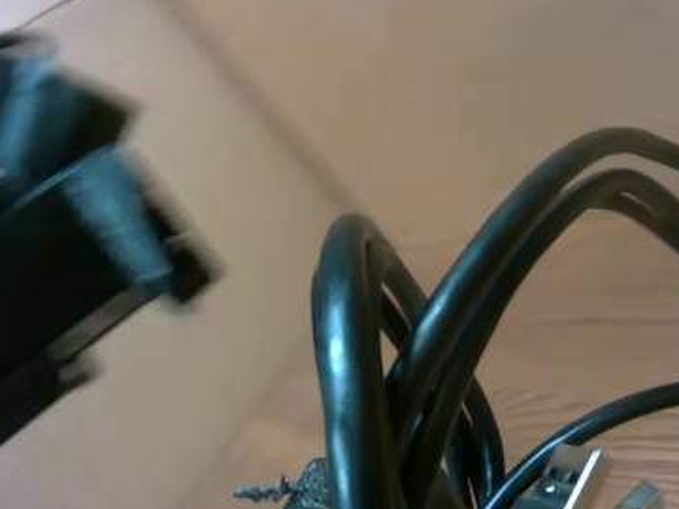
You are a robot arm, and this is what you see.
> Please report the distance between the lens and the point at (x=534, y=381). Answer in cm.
The camera is 56.4 cm from the point at (x=534, y=381).
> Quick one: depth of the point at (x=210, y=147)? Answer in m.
Depth: 1.060 m.
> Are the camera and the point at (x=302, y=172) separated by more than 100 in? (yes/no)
no
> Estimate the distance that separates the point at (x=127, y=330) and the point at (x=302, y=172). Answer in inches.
Roughly 15.9 in.
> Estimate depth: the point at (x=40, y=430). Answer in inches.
I'd estimate 35.4 in.
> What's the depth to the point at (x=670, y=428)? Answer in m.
Somewhere near 0.412 m.
